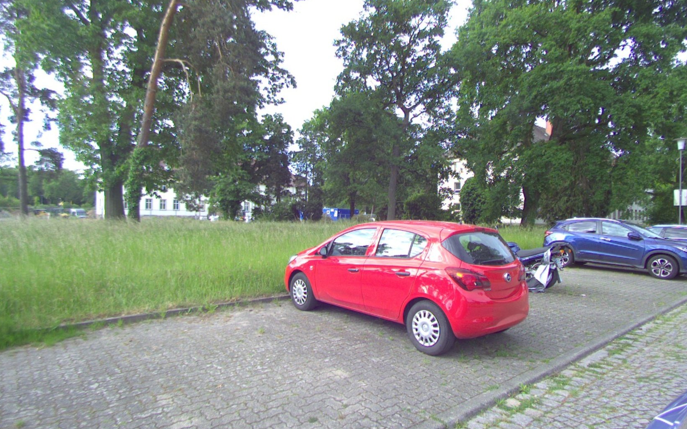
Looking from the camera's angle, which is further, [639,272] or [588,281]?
[639,272]

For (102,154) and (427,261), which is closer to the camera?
(427,261)

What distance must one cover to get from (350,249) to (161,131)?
22429mm

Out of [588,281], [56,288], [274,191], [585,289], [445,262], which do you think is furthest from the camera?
[274,191]

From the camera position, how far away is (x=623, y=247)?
39.9 feet

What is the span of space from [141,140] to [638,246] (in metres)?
22.9

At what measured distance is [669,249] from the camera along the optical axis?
11367 mm

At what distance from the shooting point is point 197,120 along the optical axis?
20475 millimetres

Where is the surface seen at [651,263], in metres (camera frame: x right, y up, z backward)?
(8.64, -1.33, -11.73)

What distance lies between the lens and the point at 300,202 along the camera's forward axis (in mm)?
51665

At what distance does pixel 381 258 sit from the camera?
5378mm

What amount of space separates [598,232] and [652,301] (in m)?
5.10

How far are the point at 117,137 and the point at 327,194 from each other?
32.5 metres

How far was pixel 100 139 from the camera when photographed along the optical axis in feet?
85.5

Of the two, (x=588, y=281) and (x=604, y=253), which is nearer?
(x=588, y=281)

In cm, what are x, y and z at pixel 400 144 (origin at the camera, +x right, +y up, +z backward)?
(433, 510, -3124)

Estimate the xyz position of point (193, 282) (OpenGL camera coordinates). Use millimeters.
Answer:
(-2540, -1097, -6936)

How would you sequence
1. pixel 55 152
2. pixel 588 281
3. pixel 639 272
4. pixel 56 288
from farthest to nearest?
pixel 55 152 → pixel 639 272 → pixel 588 281 → pixel 56 288

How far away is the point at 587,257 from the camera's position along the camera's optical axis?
42.3 ft

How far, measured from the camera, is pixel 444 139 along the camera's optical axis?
30982 mm

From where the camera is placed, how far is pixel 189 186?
71.8 ft

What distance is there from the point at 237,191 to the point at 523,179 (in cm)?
3420

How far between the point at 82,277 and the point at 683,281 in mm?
13544
